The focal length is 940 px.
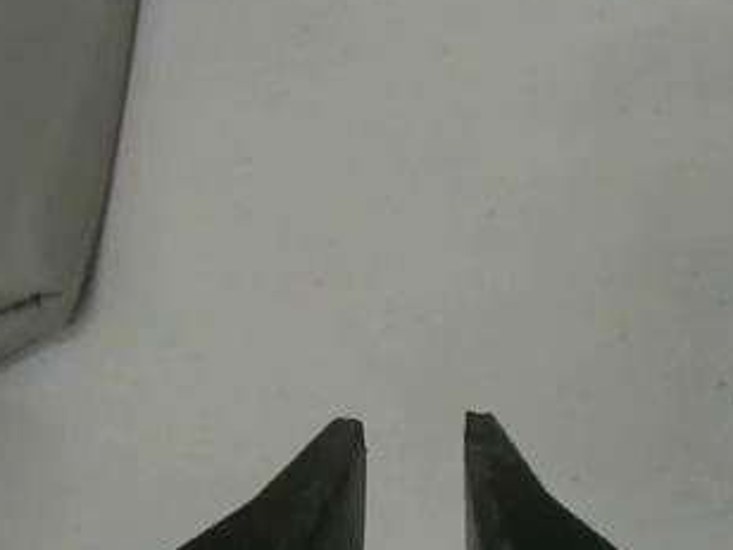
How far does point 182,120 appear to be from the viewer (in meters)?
0.449

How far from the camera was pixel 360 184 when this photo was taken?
36.3 centimetres

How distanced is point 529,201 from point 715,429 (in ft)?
0.327

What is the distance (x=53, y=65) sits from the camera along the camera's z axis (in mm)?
510

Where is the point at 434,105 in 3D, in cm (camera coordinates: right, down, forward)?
(2.6, -6.2, 35.0)

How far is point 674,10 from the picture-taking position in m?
0.297

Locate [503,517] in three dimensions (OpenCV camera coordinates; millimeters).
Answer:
(15, 26, 99)

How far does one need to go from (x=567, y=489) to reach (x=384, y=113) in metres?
0.164

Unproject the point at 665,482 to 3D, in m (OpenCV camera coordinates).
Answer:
(0.083, 0.058, 0.254)

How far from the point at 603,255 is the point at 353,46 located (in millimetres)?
154

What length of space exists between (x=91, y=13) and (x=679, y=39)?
322mm

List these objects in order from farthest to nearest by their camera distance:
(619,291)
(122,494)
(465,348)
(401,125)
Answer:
1. (122,494)
2. (401,125)
3. (465,348)
4. (619,291)

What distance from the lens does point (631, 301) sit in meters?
0.277

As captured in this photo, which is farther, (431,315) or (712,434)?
(431,315)

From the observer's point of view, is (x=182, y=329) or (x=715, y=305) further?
(x=182, y=329)

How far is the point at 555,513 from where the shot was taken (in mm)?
99

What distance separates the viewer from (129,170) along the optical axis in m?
0.465

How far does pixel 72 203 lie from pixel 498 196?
240 mm

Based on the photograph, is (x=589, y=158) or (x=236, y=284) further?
(x=236, y=284)

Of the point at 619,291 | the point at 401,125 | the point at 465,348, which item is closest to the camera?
the point at 619,291

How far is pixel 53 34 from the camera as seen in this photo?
52.0 centimetres

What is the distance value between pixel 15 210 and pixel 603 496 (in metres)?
0.340

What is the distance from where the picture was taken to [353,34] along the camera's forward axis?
15.34 inches
